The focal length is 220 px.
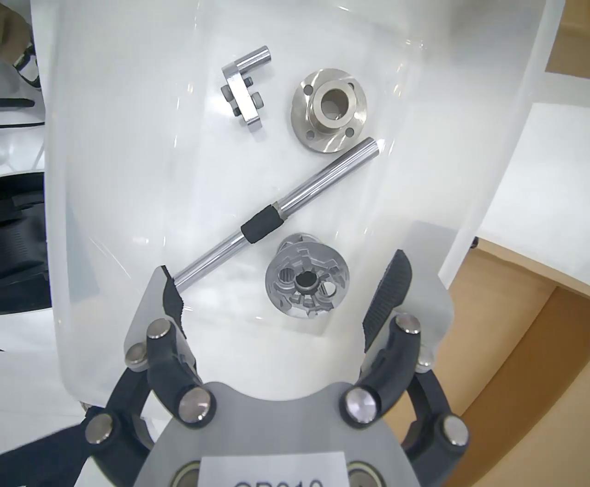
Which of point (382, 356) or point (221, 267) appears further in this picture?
point (221, 267)

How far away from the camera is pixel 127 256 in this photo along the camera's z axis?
203mm

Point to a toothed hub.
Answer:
(306, 279)

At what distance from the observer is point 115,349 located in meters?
0.237

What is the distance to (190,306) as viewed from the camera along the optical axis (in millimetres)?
221

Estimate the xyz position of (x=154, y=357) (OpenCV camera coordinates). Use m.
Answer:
(-0.043, 0.037, 0.071)

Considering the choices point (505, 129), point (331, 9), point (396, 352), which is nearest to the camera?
point (396, 352)

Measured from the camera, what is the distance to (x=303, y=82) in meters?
0.163

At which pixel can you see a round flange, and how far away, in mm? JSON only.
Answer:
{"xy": [330, 111], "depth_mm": 167}

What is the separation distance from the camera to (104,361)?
0.242 m

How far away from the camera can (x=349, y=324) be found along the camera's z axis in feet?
0.765

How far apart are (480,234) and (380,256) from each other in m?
0.109

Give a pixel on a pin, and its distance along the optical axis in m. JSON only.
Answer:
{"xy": [244, 92], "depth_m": 0.153}

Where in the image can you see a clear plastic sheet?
(115, 185)

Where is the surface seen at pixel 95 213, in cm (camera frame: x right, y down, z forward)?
(-16.8, -2.5, 18.9)

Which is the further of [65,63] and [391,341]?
[65,63]

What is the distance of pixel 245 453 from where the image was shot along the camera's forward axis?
50 millimetres

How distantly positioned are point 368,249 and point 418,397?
0.478 ft

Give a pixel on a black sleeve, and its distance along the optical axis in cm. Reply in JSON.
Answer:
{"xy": [263, 224], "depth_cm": 18.6}

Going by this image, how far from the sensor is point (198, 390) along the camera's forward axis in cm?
5.8

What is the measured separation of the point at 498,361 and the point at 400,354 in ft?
1.012

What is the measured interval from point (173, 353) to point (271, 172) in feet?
0.496
